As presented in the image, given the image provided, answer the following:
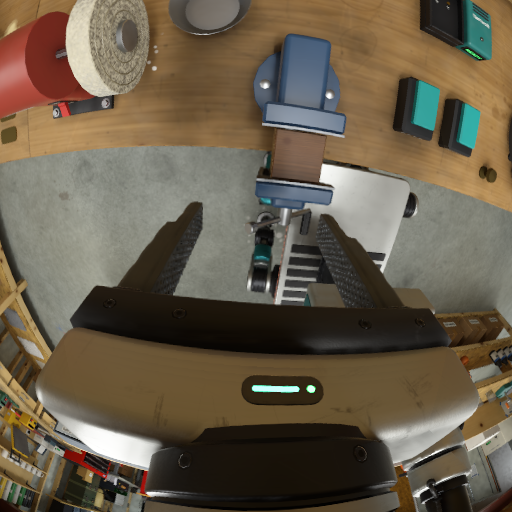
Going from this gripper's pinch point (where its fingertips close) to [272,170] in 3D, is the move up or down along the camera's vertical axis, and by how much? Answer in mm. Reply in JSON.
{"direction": "up", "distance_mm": 89}

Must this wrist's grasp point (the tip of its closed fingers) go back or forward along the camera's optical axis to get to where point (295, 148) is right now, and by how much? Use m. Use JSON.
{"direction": "forward", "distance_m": 0.114}

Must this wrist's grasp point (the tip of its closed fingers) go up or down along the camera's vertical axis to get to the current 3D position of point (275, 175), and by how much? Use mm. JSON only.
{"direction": "up", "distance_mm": 83}

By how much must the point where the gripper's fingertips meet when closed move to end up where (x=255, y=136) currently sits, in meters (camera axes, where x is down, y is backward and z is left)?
(-0.183, -0.209, 0.005)

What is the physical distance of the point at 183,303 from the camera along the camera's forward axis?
7.6 cm

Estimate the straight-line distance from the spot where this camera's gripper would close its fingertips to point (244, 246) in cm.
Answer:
131.5

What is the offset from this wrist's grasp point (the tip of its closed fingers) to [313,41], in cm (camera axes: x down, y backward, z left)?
(-27.7, -5.7, -7.8)

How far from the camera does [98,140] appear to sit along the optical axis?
1.328 feet

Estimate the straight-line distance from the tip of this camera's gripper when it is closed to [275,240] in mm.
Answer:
1298

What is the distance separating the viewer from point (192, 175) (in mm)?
1302

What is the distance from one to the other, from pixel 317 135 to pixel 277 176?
8.1 centimetres

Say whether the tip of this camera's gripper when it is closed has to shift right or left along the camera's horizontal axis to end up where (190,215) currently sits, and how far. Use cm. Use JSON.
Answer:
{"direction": "left", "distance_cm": 5.0}

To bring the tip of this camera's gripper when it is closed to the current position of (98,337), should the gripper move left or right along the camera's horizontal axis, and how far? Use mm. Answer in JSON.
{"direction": "left", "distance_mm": 47}

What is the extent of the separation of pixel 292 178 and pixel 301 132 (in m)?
0.067

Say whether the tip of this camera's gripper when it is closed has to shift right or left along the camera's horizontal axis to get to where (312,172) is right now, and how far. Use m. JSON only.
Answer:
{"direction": "right", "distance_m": 0.075}

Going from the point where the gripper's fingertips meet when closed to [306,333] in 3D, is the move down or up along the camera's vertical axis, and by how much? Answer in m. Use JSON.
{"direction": "down", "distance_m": 0.052}

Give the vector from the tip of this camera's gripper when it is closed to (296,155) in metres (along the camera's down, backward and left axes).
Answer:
(-0.108, -0.119, -0.051)

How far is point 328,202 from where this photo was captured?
34.3 cm

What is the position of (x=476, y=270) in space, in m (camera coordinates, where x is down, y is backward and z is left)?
(0.126, -1.615, -1.920)

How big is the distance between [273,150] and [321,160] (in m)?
0.068
